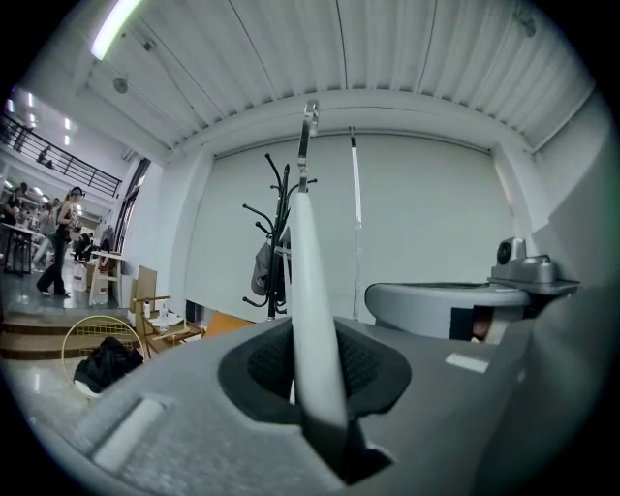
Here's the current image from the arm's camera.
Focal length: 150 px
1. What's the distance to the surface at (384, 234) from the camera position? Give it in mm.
1000 millimetres
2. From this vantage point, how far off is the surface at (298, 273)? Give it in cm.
10 centimetres
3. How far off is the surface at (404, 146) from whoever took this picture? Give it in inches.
43 inches
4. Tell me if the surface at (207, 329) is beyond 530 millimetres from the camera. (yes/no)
Yes
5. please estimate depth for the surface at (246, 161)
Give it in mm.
1486 millimetres
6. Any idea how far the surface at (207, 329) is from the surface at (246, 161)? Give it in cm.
172 centimetres
